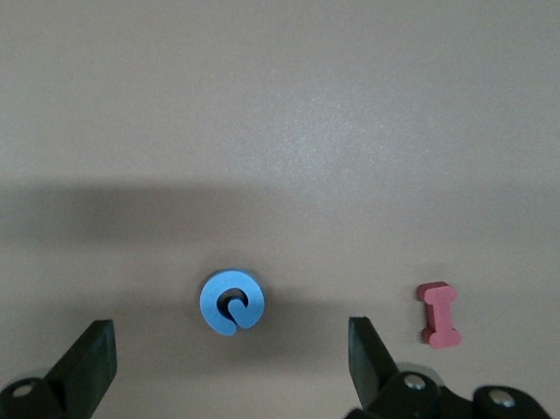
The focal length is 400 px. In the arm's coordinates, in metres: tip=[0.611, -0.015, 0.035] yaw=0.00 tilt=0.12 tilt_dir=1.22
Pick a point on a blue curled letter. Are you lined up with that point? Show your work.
Blue curled letter: at (233, 302)
Spot straight below the gripper: (233, 301)
Gap right in the image ≈ 0.000 m
Gap up in the image ≈ -0.001 m
Image right, in the arm's axes = (cos(yaw), sin(yaw)) = (cos(0.00), sin(0.00)) = (1.000, 0.000)
Image up, in the arm's axes = (-sin(yaw), cos(yaw)) = (0.000, 1.000)
Move = gap right × image right + gap up × image up = 0.000 × (1.000, 0.000) + (-0.001) × (0.000, 1.000) = (0.000, -0.001) m
Target = tip + move = (0.611, -0.015) + (0.000, -0.001) = (0.611, -0.016) m
Length of the move = √(0.000² + (-0.001)²) = 0.001 m
Lined up (within 0.02 m)? 0.001 < 0.02, so yes
